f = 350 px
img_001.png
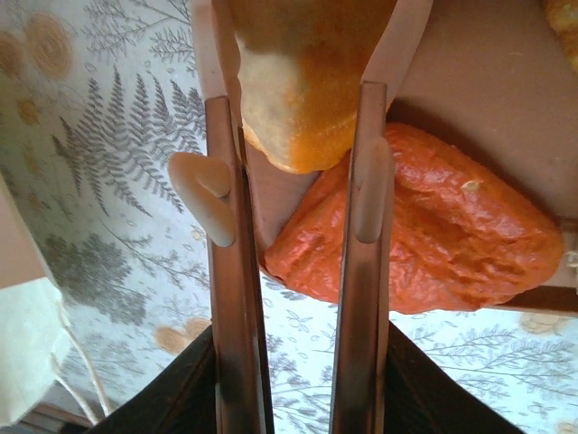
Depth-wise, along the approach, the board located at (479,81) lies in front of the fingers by 98 mm.
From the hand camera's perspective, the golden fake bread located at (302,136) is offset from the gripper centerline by 38 mm up.
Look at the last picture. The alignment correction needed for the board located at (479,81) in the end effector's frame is 83 mm right and 57 mm up.
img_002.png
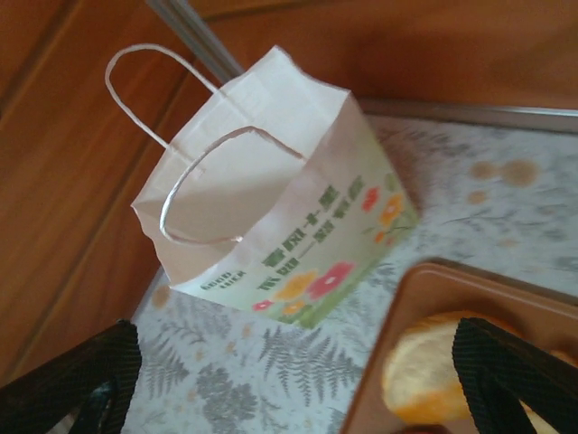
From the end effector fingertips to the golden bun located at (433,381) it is 293 mm.
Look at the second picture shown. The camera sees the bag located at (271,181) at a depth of 403 mm.
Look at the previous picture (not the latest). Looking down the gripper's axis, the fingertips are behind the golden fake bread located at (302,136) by 71 mm.
